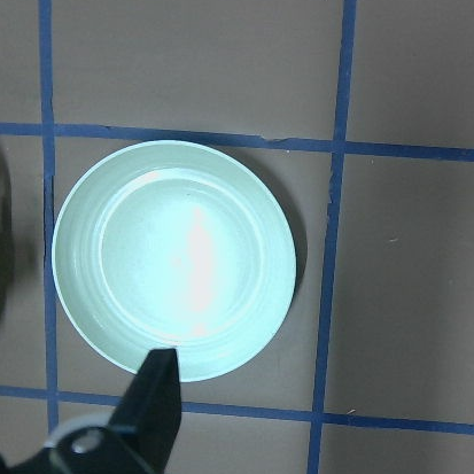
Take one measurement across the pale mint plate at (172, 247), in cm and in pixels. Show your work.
Actual size ≈ 19.4 cm
Edges: (54, 239), (294, 280)
Apparent size = √((294 − 54)² + (280 − 239)²) = 243 px
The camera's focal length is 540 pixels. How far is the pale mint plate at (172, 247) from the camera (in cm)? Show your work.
Distance = focal length × actual size / apparent size = 540 × 19.4 / 243 = 43.1 cm
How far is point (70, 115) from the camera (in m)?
0.434
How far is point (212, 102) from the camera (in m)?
0.427
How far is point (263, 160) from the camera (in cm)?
43.3
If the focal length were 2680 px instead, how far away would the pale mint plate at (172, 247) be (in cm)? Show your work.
Distance = focal length × actual size / apparent size = 2680 × 19.4 / 243 = 214.0 cm
